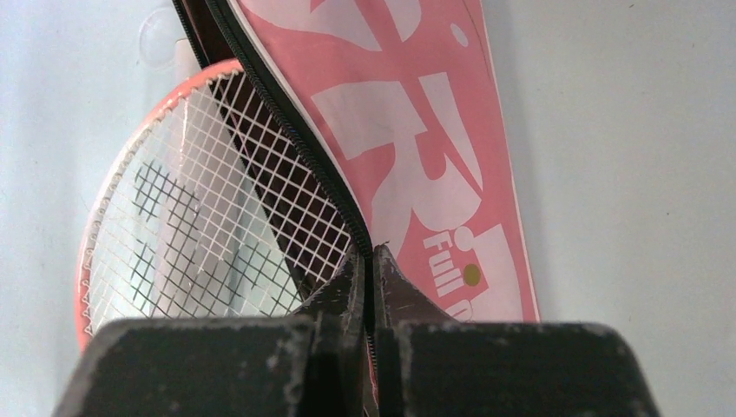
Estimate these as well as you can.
- From the camera, how far is the point at (547, 46) in inches? Roughly is fine.
- around 11 inches
- From the camera, how far is the point at (712, 216) in inches? Roughly is fine.
- around 9 inches
- From the camera, how far is the point at (672, 188) in inches? Roughly is fine.
- around 10 inches
- From the camera, how far is the point at (92, 184) in inches? Roughly is fine.
- around 17 inches
- From the camera, how far is the point at (119, 36) in inches? Roughly is fine.
- around 17 inches
- From the camera, how far is the point at (638, 36) in inches? Roughly is fine.
- around 10 inches
